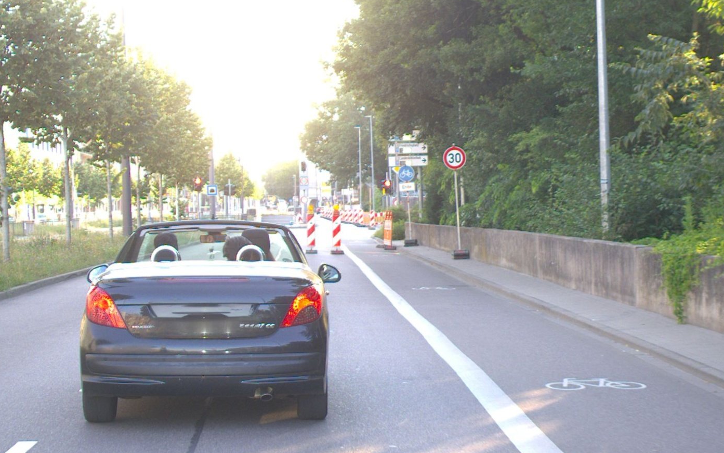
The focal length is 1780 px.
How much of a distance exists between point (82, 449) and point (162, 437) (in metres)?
0.68

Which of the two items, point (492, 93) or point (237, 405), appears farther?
point (492, 93)

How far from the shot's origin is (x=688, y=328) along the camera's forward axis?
19.5 m

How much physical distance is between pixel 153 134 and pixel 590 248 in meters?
31.6

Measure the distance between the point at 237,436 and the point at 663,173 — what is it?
18545 millimetres

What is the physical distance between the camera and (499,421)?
12.3 meters

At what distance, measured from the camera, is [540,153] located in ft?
137

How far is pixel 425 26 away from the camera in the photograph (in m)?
49.2

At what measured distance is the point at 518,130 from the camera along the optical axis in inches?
1675

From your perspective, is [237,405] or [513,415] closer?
[237,405]

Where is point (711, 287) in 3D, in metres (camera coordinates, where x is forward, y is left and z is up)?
(19.23, -3.78, -0.66)

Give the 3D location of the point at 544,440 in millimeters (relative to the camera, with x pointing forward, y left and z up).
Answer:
(11333, -1160, -1354)

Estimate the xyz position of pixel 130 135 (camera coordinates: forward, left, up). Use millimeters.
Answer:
(57136, 7424, 2904)

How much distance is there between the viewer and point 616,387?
47.5 ft

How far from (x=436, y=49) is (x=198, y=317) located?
131 ft

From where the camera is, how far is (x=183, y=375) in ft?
37.0

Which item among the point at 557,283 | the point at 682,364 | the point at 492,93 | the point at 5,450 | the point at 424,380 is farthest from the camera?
the point at 492,93

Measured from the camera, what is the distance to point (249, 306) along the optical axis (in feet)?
37.4

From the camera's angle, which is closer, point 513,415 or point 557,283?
point 513,415

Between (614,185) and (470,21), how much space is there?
2078cm

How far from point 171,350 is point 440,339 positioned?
8.57 meters

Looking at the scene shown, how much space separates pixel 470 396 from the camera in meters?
13.8

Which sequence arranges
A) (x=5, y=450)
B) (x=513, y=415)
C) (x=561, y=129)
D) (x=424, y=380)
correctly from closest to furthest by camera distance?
(x=5, y=450), (x=513, y=415), (x=424, y=380), (x=561, y=129)
